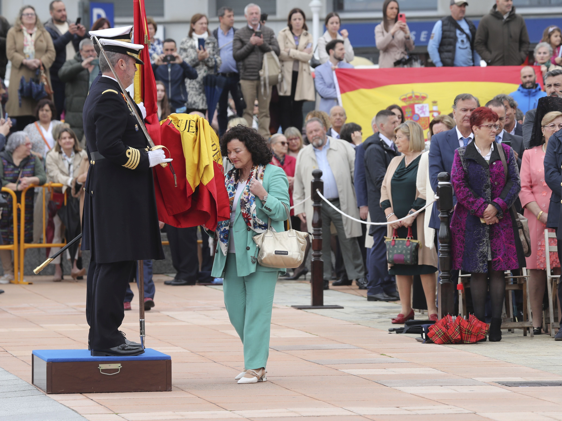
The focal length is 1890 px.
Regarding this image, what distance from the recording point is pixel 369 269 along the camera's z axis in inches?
921

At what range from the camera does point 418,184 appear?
19.8 metres

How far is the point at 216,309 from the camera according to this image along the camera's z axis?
73.7ft

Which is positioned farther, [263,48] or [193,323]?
[263,48]

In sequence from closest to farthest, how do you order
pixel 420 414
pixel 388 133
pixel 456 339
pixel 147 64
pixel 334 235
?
1. pixel 420 414
2. pixel 147 64
3. pixel 456 339
4. pixel 388 133
5. pixel 334 235

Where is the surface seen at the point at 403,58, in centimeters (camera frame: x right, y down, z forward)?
(207, -258, 3208)

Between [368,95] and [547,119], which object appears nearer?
[547,119]

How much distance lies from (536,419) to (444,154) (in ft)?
25.8

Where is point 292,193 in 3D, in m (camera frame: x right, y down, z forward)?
(0.16, -0.25, 27.85)

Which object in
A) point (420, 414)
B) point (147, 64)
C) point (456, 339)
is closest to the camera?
point (420, 414)

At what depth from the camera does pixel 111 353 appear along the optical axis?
507 inches

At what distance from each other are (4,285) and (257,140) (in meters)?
13.8

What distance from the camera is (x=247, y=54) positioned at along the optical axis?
102ft

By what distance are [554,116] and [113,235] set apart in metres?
7.14

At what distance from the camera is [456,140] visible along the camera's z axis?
18794 millimetres

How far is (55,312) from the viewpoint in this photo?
21.7 m

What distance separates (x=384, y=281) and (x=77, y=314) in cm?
436

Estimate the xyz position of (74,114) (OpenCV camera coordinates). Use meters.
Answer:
(-3.43, -1.59, 31.40)

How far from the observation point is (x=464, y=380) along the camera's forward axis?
13.7m

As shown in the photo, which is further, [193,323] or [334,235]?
[334,235]

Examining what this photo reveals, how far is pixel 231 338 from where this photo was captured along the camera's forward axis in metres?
18.0

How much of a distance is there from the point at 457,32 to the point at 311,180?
723 centimetres

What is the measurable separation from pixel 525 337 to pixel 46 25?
16.1 m
